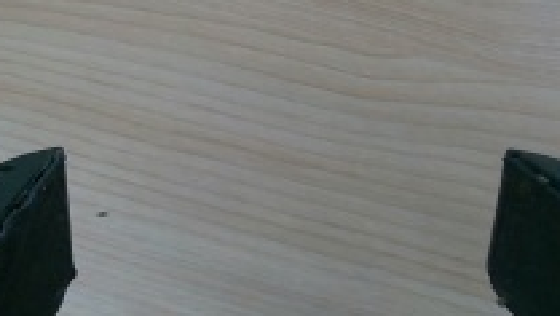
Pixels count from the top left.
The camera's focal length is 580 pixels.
From this vantage point, how far off is the spot at pixel [424, 301]? A rough figure will do. Spell it out.
Answer:
One hundred forty millimetres.
please estimate depth for the spot at pixel [105, 121]
A rough figure will do. Spell it out.
Answer:
One hundred sixty-nine millimetres.
Estimate how far from the lens the spot at pixel [183, 95] is. A rough figure will do. Spell it out.
Answer:
One hundred seventy-six millimetres.
Determine whether the spot at pixel [422, 274] is positioned farther from the camera than the spot at pixel [427, 30].
Answer:
No.
What distance is there between the spot at pixel [309, 199] and the spot at pixel [422, 274]? A rough figure will do. Spell it out.
Answer:
Thirty-three millimetres.
